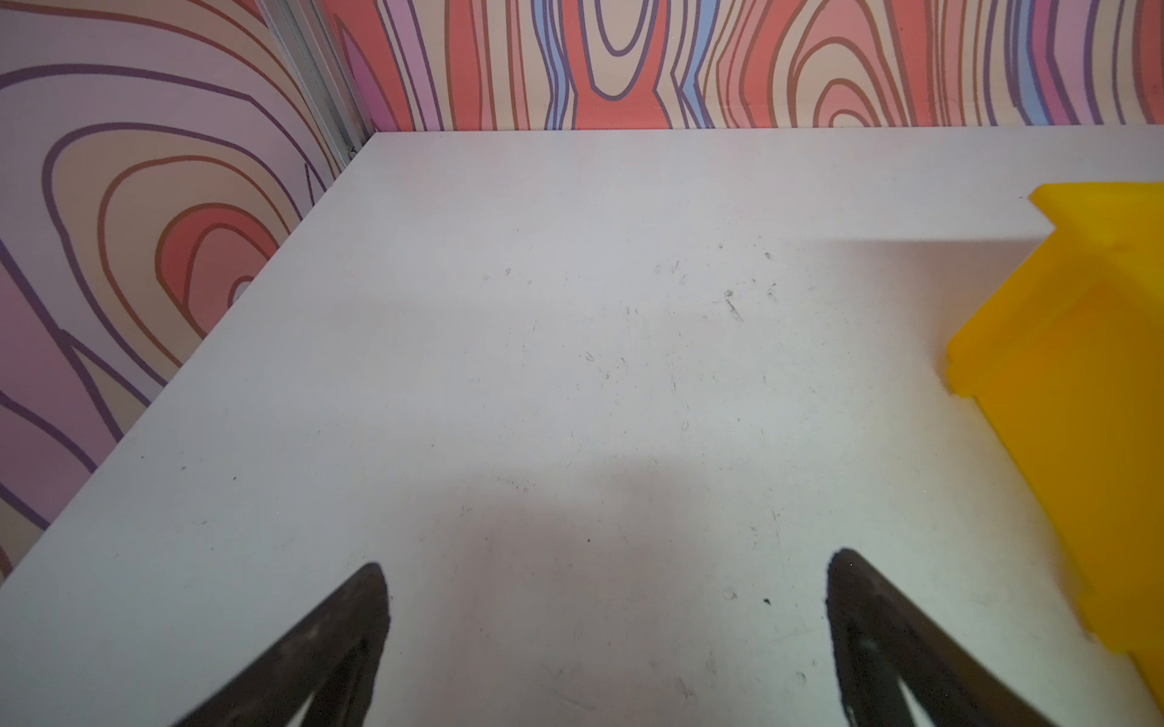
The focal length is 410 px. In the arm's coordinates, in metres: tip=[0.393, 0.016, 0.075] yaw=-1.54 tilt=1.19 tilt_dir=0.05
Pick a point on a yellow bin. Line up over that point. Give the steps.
Yellow bin: at (1056, 357)
Spot straight below the gripper: (590, 643)
Gap right in the picture: about 0.171 m
Gap up in the picture: about 0.072 m
Picture right, in the arm's axes = (cos(yaw), sin(yaw)) = (cos(-1.54), sin(-1.54)) = (0.031, -1.000)
Picture up, in the arm's axes = (-sin(yaw), cos(yaw)) = (1.000, 0.031)
Move = gap right * picture right + gap up * picture up = 0.171 * (0.031, -1.000) + 0.072 * (1.000, 0.031) = (0.077, -0.169) m
Target = tip + move = (0.393, 0.016) + (0.077, -0.169) = (0.470, -0.153) m
Length of the move = sqrt(0.077^2 + (-0.169)^2) = 0.186 m
Lined up to begin with (within 0.02 m)? 0.186 >= 0.02, so no
